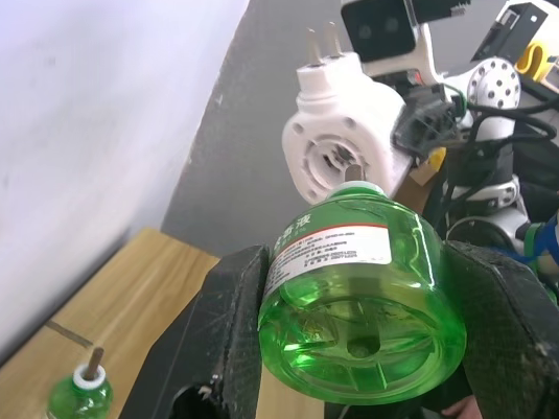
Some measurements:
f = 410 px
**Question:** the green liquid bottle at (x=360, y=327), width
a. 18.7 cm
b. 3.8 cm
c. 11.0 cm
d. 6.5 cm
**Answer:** b

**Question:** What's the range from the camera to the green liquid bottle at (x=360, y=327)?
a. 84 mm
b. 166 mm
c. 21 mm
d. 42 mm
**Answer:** a

